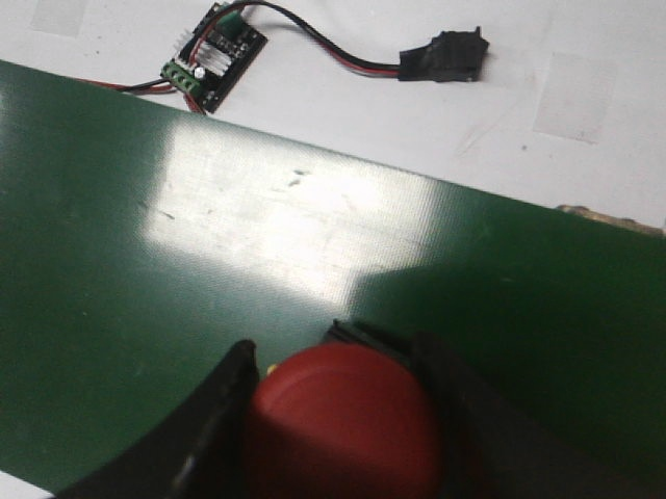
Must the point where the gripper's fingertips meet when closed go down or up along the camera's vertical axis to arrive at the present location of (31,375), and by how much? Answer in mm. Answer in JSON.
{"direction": "down", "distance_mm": 19}

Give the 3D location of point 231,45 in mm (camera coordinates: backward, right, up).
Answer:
(-268, -51, 100)

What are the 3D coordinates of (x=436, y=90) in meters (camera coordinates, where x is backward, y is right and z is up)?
(-0.256, 0.053, 0.073)

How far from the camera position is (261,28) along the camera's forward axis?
27.3 cm

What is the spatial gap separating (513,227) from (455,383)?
97 millimetres

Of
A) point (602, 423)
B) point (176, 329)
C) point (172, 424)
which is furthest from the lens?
point (176, 329)

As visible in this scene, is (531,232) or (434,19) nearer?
(531,232)

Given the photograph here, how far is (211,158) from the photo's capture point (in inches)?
7.52

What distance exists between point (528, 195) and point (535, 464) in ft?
0.641

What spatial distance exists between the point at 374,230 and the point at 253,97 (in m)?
0.127

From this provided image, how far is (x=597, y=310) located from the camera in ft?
0.545

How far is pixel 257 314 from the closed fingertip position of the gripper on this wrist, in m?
0.072

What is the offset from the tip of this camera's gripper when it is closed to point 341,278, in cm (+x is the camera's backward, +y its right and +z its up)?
(-6.3, 0.1, 1.8)

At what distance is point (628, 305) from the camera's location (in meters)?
0.165

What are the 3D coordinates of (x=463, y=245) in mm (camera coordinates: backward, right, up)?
(-174, 46, -3)

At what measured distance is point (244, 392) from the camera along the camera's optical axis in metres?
0.094

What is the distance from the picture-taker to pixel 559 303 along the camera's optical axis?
16.8 cm

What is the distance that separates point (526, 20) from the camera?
255mm

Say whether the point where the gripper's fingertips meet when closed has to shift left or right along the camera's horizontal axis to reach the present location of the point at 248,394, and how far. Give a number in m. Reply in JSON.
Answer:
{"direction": "left", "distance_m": 0.018}

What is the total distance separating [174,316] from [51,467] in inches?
2.76

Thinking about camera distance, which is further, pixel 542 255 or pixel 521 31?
pixel 521 31

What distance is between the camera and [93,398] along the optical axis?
7.37 inches

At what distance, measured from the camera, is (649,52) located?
24.5 cm

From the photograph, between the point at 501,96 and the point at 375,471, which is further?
the point at 501,96

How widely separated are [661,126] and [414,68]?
11.7 centimetres

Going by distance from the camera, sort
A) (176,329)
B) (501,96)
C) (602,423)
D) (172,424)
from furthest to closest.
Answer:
1. (501,96)
2. (176,329)
3. (602,423)
4. (172,424)

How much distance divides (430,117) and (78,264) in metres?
0.171
